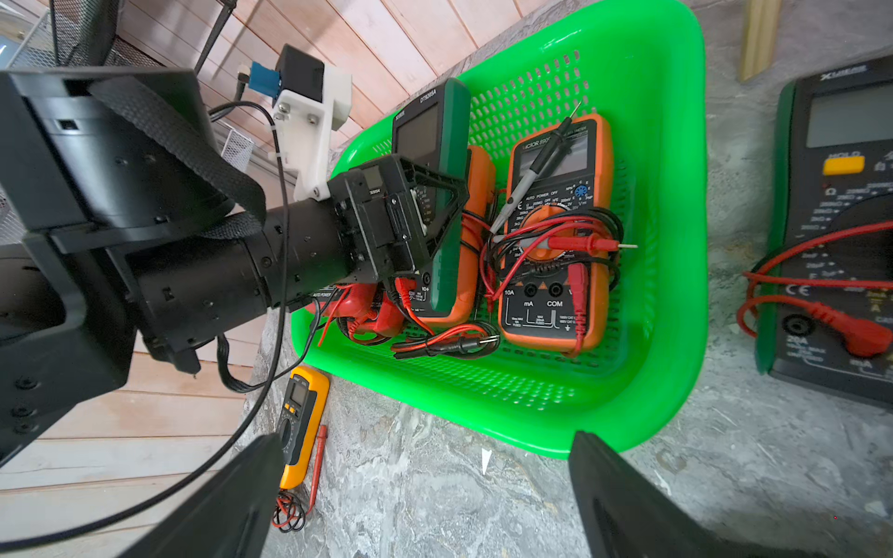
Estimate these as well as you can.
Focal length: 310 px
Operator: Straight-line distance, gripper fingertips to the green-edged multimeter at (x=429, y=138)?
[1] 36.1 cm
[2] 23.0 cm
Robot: [2] 23.0 cm
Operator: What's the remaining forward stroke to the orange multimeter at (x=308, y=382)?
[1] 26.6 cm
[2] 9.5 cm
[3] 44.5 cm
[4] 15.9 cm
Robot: [1] 26.6 cm
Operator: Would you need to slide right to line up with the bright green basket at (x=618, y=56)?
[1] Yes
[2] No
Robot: [1] Yes
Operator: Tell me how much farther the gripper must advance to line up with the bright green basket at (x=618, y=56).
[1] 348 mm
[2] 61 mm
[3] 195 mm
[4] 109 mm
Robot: [3] 195 mm
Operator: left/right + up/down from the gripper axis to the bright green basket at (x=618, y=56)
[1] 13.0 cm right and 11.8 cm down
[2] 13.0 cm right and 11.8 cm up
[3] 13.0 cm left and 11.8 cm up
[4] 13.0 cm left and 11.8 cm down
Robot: [2] 13.0 cm right and 11.8 cm up
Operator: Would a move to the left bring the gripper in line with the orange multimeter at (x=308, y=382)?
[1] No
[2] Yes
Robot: [2] Yes
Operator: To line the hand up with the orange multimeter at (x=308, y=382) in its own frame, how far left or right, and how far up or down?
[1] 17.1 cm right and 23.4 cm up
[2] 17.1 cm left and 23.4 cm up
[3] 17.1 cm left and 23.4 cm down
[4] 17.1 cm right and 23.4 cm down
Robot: [3] 17.1 cm left and 23.4 cm down
